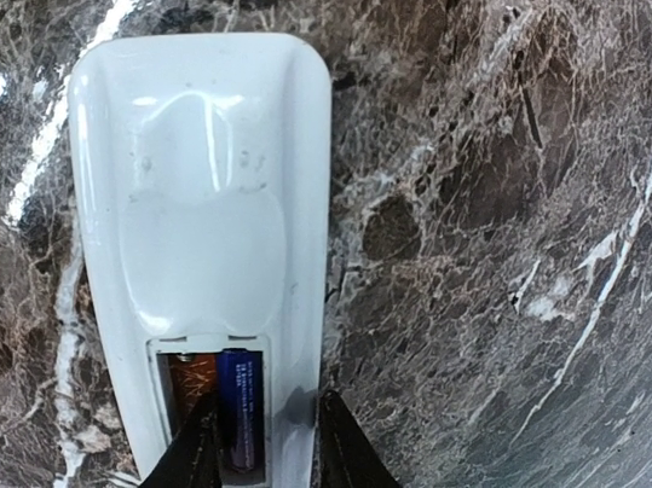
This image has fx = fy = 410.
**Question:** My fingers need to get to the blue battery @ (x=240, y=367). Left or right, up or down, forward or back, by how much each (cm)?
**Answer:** 0.6 to the left, then 2.1 up, then 0.5 back

